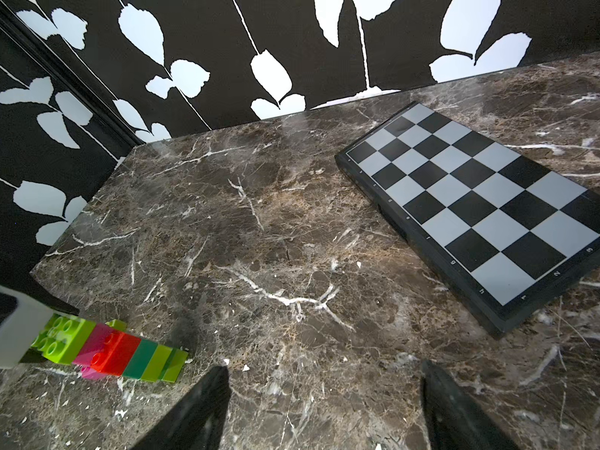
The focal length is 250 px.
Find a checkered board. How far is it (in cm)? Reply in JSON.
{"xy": [512, 230], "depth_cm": 23.0}
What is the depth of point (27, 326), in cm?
13.0
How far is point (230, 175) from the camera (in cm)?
49.3
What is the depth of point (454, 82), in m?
0.415
